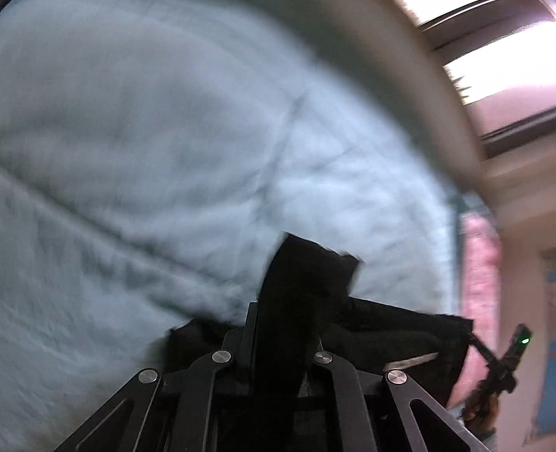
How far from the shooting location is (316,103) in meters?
0.383

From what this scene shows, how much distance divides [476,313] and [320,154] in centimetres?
78.2

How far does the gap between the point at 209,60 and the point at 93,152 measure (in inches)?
7.51

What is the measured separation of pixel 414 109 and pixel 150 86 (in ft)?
2.412

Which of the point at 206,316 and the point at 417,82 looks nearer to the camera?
the point at 206,316

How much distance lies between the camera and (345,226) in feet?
1.102

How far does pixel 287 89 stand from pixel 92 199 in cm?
31.7

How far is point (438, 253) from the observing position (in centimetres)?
60.3

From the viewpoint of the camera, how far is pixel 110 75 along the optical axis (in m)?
0.165

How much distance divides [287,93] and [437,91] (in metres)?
0.552

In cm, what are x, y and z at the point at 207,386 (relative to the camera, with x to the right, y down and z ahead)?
(-2.2, 4.8, 5.9)

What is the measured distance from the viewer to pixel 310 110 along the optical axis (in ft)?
1.201

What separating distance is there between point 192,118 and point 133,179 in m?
0.093

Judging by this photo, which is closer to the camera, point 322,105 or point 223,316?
point 223,316

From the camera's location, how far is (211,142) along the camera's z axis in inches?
9.13

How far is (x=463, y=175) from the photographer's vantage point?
77.7 cm

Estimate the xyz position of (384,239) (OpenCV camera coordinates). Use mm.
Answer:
(192, 21, 405)

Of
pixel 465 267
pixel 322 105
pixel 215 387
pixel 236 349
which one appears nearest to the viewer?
pixel 215 387

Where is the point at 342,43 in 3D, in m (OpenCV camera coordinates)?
(0.161, -0.460, 0.462)

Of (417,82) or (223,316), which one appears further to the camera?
(417,82)

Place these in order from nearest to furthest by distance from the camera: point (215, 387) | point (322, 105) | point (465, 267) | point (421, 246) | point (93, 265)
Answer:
point (215, 387) < point (93, 265) < point (322, 105) < point (421, 246) < point (465, 267)

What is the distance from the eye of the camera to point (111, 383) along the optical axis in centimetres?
11.8

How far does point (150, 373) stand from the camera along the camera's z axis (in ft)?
0.198
